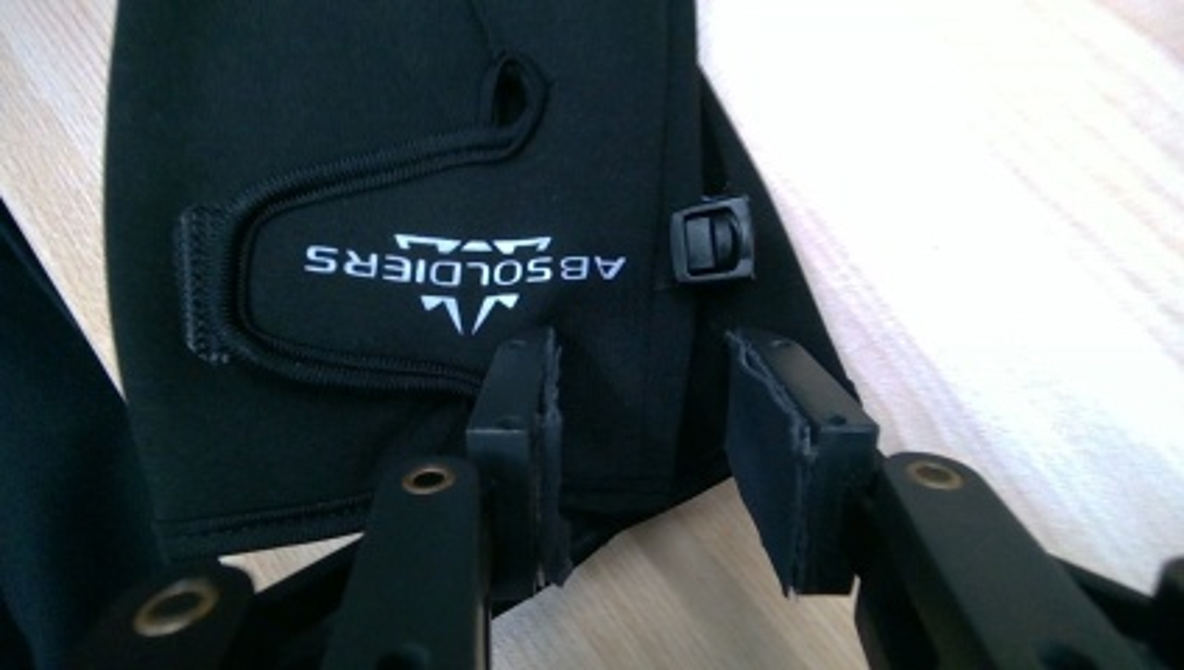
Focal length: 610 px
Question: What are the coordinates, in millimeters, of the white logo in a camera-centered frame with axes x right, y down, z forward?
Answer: [-23, -11, 96]

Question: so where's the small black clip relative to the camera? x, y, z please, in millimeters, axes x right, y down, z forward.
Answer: [19, -14, 95]

